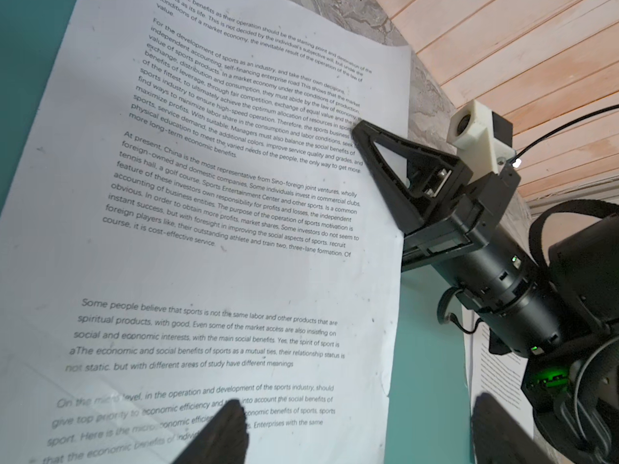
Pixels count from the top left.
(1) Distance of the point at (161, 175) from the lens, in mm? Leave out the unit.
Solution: 197
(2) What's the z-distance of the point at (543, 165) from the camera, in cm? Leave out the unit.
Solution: 68.0
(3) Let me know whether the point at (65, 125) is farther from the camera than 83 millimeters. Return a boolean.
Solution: true
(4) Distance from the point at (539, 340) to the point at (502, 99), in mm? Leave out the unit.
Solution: 487
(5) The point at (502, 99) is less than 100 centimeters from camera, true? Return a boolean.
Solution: true
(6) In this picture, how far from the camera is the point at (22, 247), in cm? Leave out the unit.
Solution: 15.6
